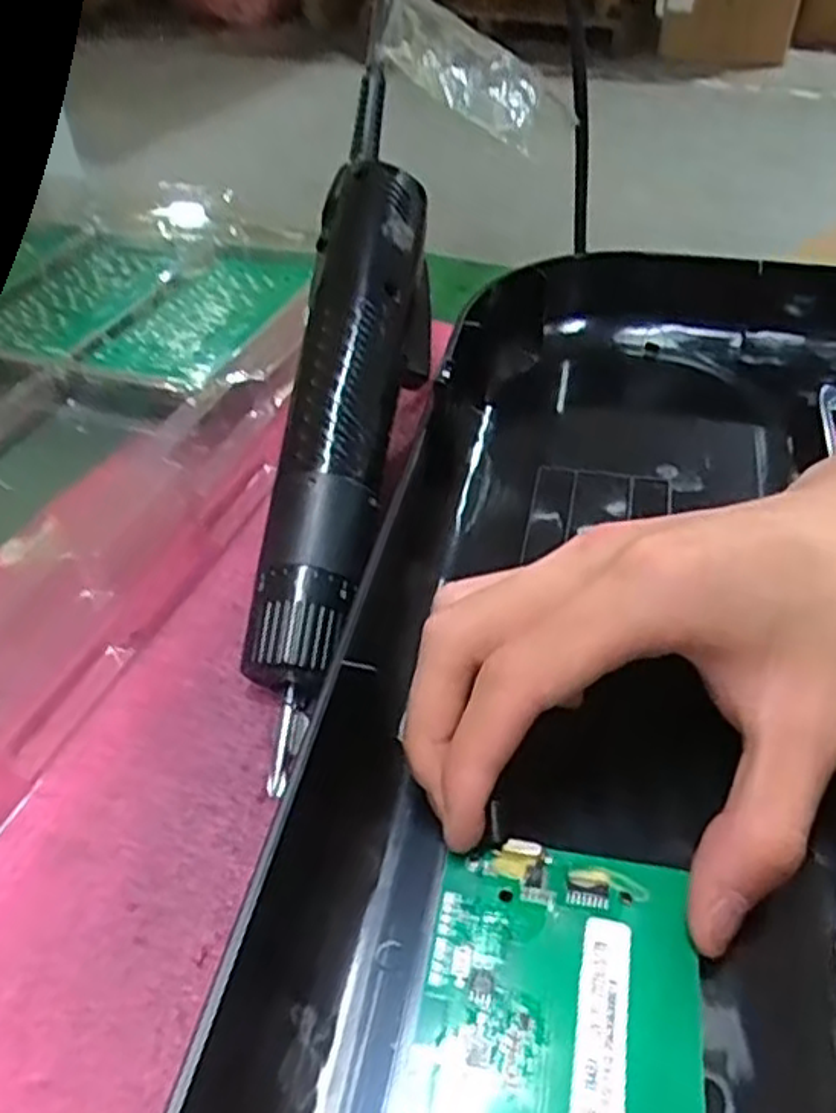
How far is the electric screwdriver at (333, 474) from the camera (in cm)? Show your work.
Edges: (399, 166), (282, 791)
Physical span parallel to the image plane ≈ 21.7 cm
Apparent span = √((399 - 282)² + (791 - 166)²) = 636 px
Focal length ≈ 870 px
Depth = focal length · physical span / apparent span = 870 · 21.7 / 636 = 29.7 cm
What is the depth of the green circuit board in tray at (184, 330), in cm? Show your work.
Edges: (85, 362), (311, 261)
Physical span parallel to the image plane ≈ 10.7 cm
Apparent span = √((311 - 85)² + (362 - 261)²) = 248 px
Depth = focal length · physical span / apparent span = 870 · 10.7 / 248 = 37.5 cm
